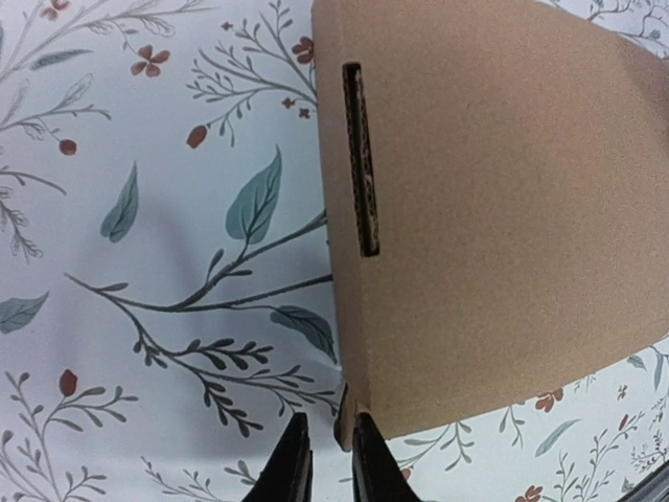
Question: How far is the box at [491, 209] laterally from where the fingertips are? In mm, please. A rough figure will do.
Answer: right: 42

Question: Along the approach direction, how far must the gripper still advance to reach the box at [491, 209]? In mm, please. A rough figure will do.
Answer: 23

Question: Is it an upward or downward move in the gripper's image to point at the box at [491, 209]?
Answer: up

